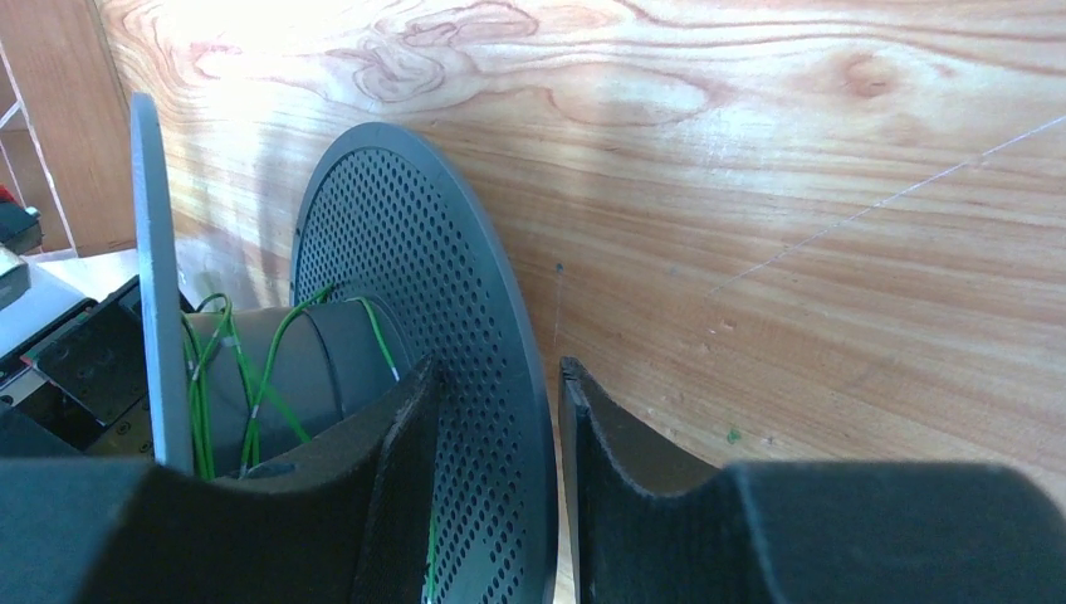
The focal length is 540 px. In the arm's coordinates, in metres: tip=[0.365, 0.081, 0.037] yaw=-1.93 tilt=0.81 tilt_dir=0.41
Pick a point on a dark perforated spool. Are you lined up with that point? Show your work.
Dark perforated spool: pixel (397, 242)
Going straight down, the gripper lands at: (506, 369)
Error right in the image ~ -0.045 m
Error up in the image ~ 0.029 m
Image right, in the arm's axes = (cos(yaw), sin(yaw)) = (cos(-1.93), sin(-1.93)) = (-0.352, -0.936)
Image up, in the arm's axes = (-sin(yaw), cos(yaw)) = (0.936, -0.352)
Move = error right * image right + error up * image up = -0.045 * (-0.352, -0.936) + 0.029 * (0.936, -0.352) = (0.043, 0.032) m
New position = tip + move = (0.365, 0.081) + (0.043, 0.032) = (0.408, 0.113) m
Distance to move = sqrt(0.043**2 + 0.032**2) = 0.054 m
Lined up (within 0.02 m)? 0.054 >= 0.02, so no
